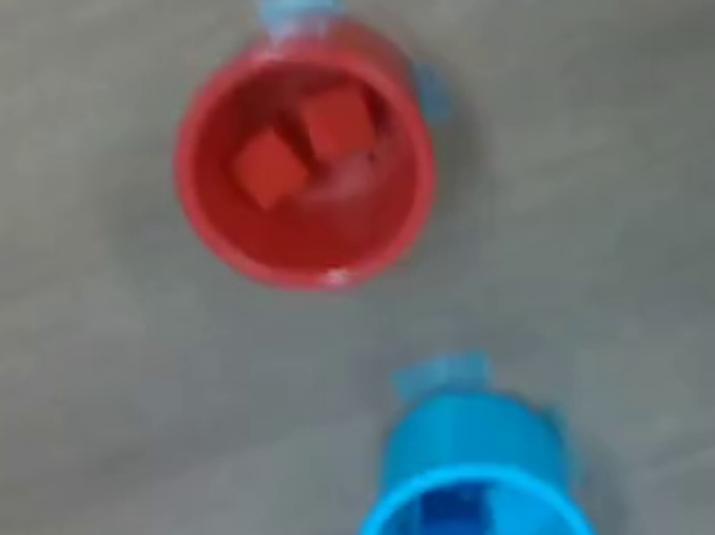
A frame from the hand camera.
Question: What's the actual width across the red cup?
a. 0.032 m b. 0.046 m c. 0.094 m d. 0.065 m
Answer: c. 0.094 m

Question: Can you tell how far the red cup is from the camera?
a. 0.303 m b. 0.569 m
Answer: b. 0.569 m

